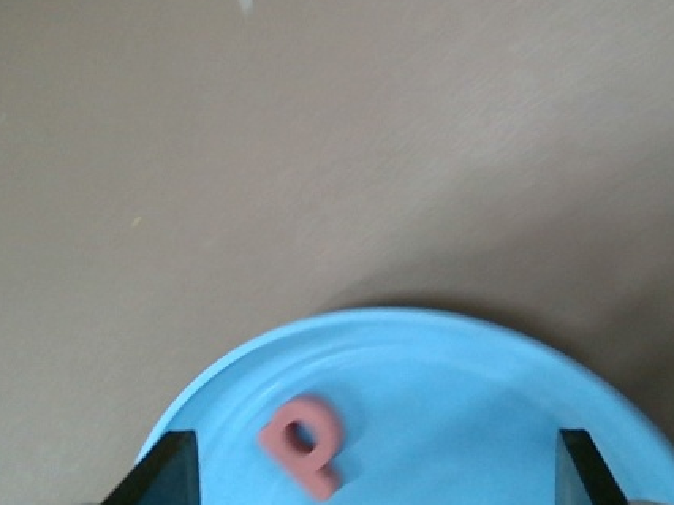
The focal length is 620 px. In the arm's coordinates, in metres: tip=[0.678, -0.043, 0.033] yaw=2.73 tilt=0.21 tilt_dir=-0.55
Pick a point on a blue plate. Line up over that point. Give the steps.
Blue plate: pixel (453, 402)
Going straight down, the gripper lands at: (407, 398)
Error right in the picture ≈ 0.015 m
Error up in the picture ≈ 0.000 m
Picture right, in the arm's axes = (cos(yaw), sin(yaw)) = (cos(2.73), sin(2.73)) = (-0.916, 0.400)
Picture up, in the arm's axes = (-sin(yaw), cos(yaw)) = (-0.400, -0.916)
Move = error right * picture right + error up * picture up = 0.015 * (-0.916, 0.400) + 0.000 * (-0.400, -0.916) = (-0.014, 0.006) m
Target = tip + move = (0.678, -0.043) + (-0.014, 0.006) = (0.664, -0.037) m
Distance to move = sqrt((-0.014)^2 + 0.006^2) = 0.015 m
Lined up to begin with (within 0.02 m)? 0.015 < 0.02, so yes
